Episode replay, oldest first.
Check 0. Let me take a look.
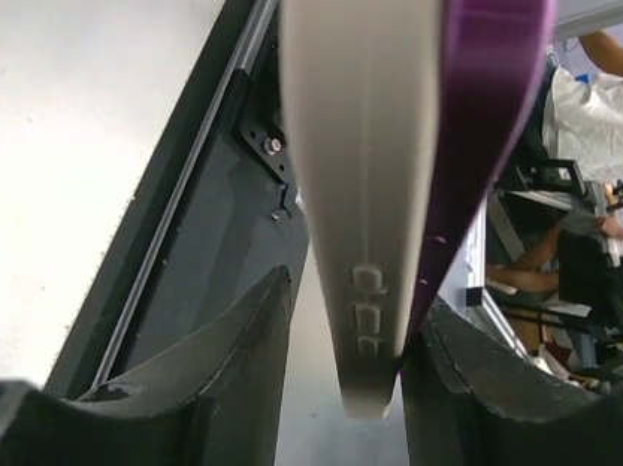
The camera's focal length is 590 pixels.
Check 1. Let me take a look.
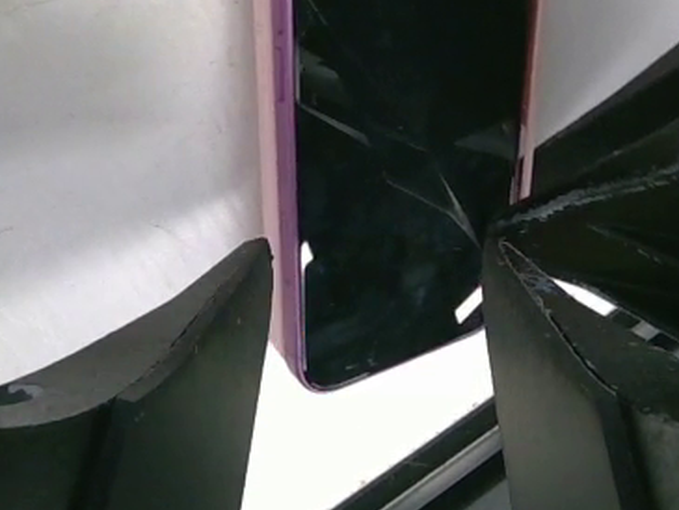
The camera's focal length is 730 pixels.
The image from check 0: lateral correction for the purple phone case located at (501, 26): right
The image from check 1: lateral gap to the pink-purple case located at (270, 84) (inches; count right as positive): -0.9
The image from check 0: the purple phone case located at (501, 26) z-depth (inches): 1.8
